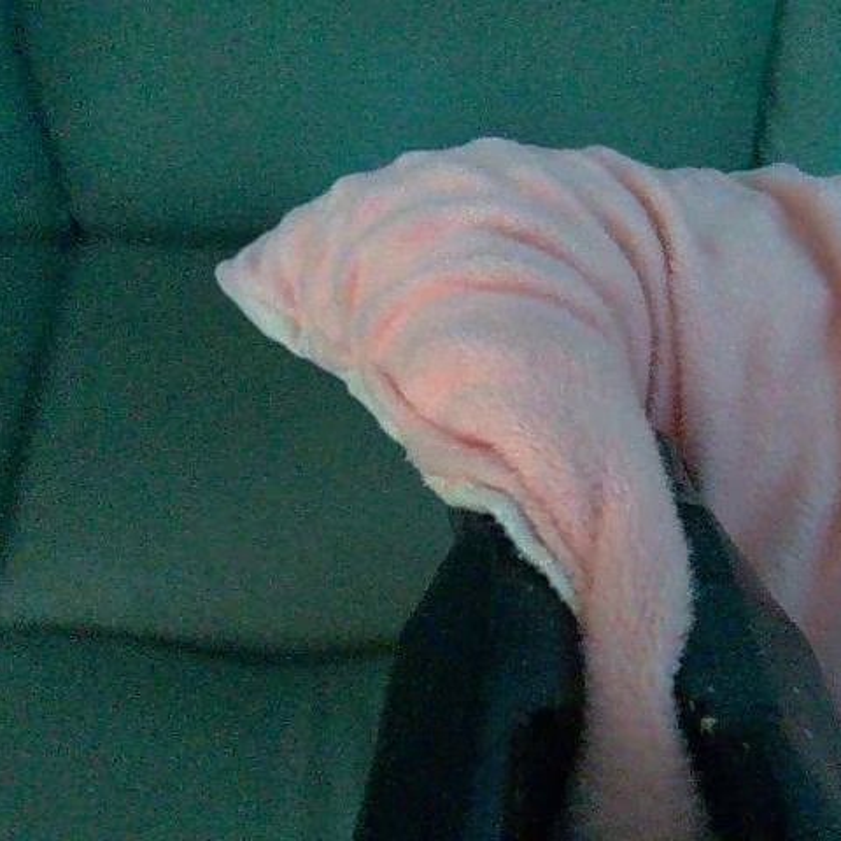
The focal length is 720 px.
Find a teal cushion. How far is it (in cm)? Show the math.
Position in the image: (209, 114)
Opposite edges: (49, 119), (754, 119)
Apparent size = 754 − 49 = 705 px
Physical size ≈ 48.3 cm
Depth = focal length × physical size ÷ apparent size = 720 × 48.3 ÷ 705 = 49.3 cm
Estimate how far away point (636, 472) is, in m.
0.068
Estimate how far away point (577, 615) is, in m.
0.063
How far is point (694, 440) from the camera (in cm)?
10.3
